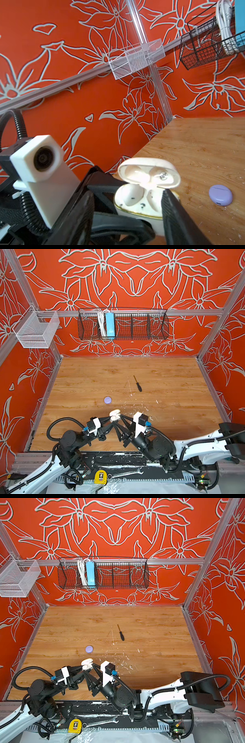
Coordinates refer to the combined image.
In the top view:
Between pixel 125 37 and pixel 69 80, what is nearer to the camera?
pixel 69 80

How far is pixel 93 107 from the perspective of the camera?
2.126ft

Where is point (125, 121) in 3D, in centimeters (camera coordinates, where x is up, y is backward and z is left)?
(0.7, -74.6, -1.6)

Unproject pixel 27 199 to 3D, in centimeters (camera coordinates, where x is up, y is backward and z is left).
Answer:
(-7.3, -14.6, 9.6)

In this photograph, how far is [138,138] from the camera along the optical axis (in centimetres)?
79.5

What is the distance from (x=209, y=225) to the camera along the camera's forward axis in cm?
30.0

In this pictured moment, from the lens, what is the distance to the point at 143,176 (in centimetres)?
11.9

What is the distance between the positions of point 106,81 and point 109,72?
51 millimetres

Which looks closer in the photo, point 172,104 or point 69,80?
point 69,80

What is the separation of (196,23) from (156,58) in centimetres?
20.8

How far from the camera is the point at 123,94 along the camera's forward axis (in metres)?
0.74

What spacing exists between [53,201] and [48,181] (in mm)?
22

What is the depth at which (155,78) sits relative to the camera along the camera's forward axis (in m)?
0.85

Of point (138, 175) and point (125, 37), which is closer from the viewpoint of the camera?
point (138, 175)

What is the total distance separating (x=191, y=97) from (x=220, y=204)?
555 millimetres

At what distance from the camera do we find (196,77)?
0.68 meters

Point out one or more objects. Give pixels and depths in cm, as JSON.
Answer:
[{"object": "shut lavender case", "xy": [220, 195], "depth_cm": 32.4}]

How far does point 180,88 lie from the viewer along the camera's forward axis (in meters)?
0.77
